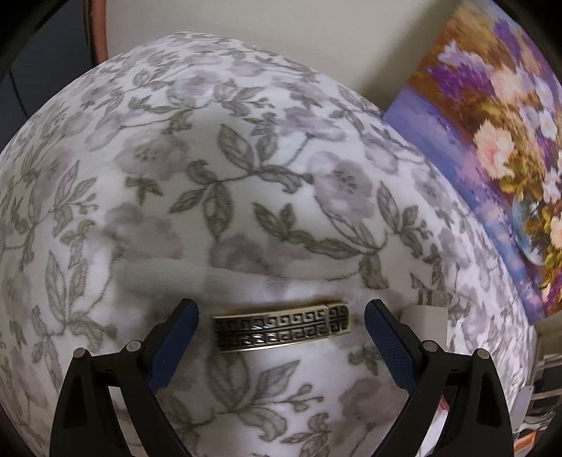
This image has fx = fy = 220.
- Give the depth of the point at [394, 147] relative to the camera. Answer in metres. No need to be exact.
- 0.22 m.
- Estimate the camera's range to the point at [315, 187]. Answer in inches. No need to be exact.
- 7 in.
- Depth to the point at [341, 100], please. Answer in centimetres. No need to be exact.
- 23 cm.
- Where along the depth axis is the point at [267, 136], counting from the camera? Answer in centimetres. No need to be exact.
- 18 cm.
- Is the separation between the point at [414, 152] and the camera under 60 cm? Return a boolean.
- True
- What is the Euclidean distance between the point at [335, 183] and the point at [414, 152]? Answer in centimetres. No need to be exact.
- 16 cm.
